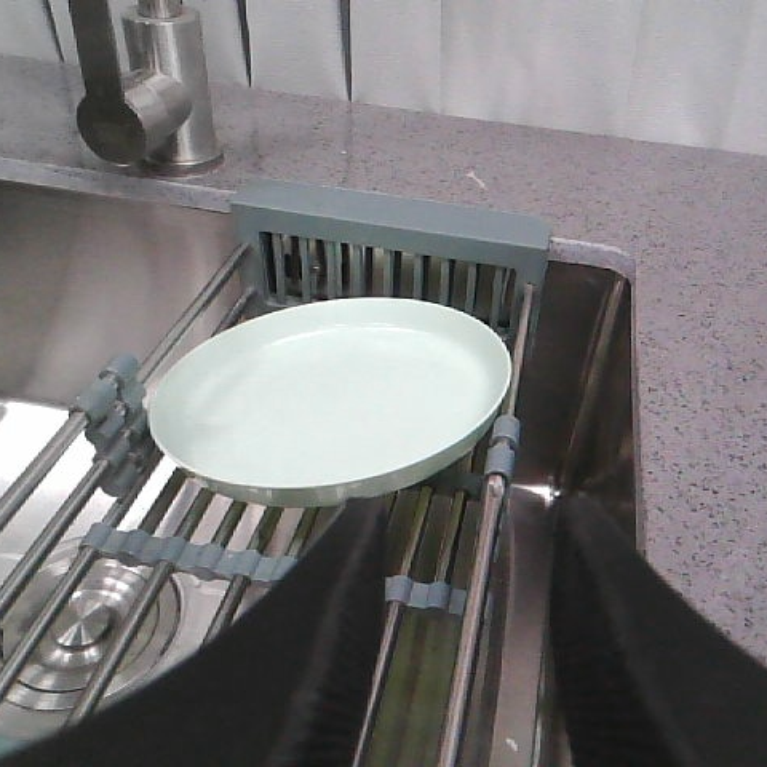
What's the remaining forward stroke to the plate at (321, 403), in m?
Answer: 0.29 meters.
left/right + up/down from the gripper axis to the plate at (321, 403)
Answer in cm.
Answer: Shift 8 centimeters to the left and 10 centimeters down.
